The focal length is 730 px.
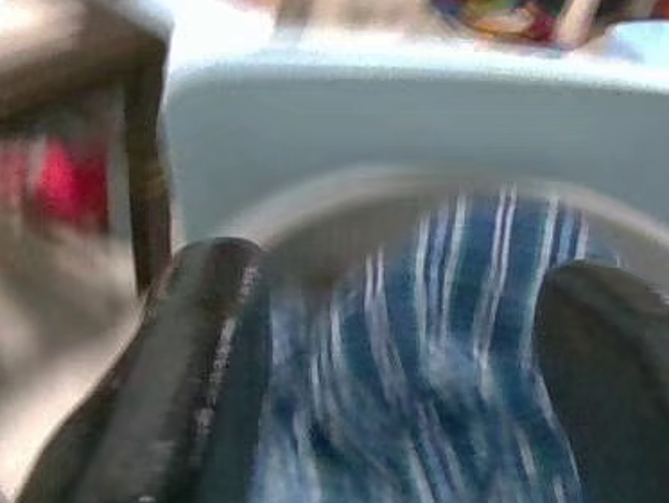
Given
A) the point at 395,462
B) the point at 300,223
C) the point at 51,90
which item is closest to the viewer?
the point at 395,462

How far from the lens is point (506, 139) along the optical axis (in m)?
0.413

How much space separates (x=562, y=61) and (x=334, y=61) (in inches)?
5.11

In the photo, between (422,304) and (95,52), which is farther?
(95,52)

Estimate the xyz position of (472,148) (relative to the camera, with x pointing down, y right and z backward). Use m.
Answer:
(-0.059, 0.079, -0.413)

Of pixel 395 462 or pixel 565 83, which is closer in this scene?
pixel 395 462

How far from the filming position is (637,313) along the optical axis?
0.262 feet

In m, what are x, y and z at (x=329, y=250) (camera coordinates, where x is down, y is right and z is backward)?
(-0.001, -0.002, -0.403)

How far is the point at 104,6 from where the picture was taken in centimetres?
84.6

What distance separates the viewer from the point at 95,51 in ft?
2.605

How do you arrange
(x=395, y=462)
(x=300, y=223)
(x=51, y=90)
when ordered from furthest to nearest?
(x=51, y=90)
(x=300, y=223)
(x=395, y=462)

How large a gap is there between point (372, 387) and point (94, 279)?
98.6 cm

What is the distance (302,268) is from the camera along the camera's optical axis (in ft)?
1.311

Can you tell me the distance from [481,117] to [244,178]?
13.7 centimetres

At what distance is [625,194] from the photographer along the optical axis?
0.443m

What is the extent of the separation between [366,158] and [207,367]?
1.146 feet

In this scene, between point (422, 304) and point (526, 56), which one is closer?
point (422, 304)

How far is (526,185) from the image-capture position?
0.412 metres

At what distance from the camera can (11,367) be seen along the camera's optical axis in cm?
99.8

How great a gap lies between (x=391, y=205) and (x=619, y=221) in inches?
4.96

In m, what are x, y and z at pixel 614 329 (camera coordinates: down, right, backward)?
(0.009, 0.031, -0.080)

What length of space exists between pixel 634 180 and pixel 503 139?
9.3 centimetres

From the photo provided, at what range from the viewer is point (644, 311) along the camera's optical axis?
80 mm
